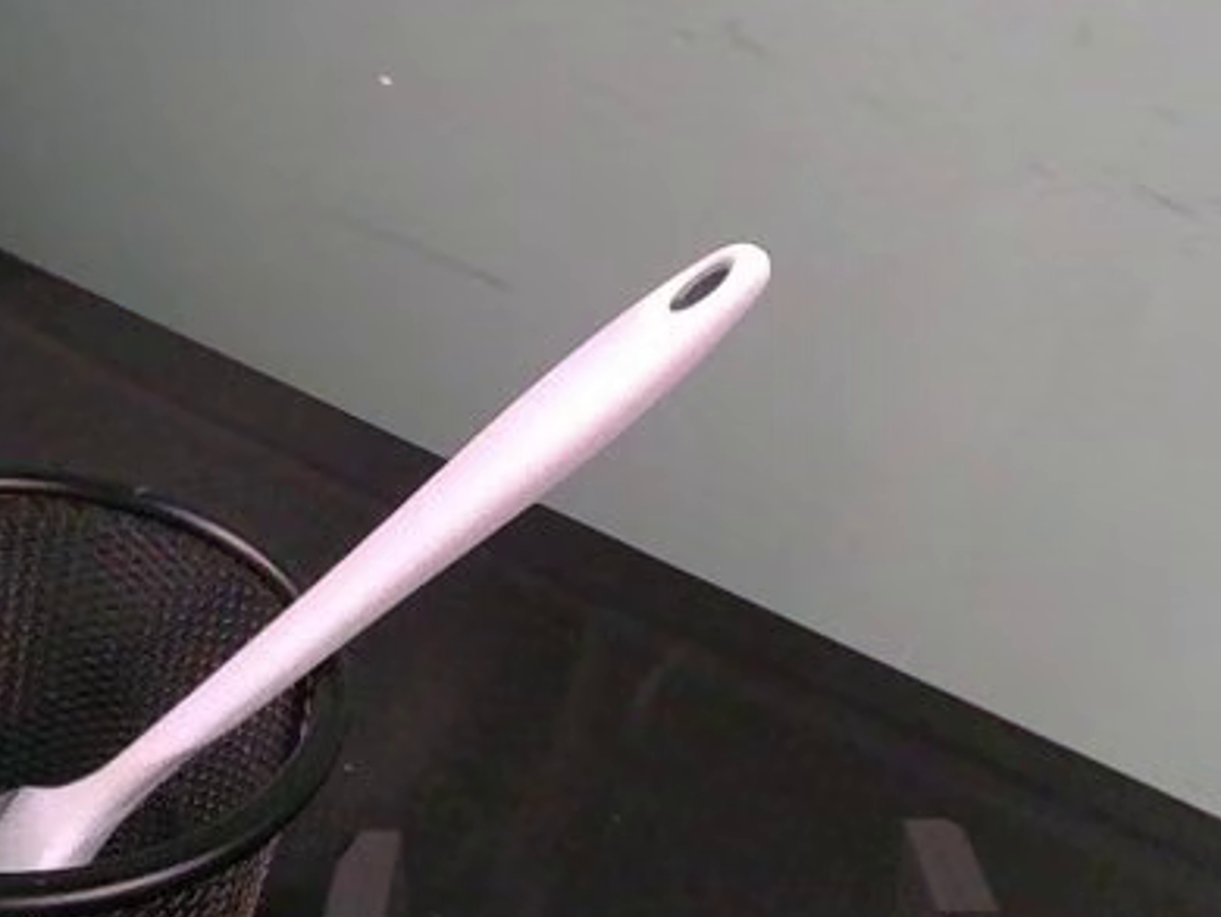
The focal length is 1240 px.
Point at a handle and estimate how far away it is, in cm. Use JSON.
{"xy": [643, 355], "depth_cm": 17.6}
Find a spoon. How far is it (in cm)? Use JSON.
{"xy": [29, 830], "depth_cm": 19.2}
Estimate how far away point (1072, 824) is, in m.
0.384
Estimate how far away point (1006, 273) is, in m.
0.670
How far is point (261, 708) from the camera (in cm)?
19.2
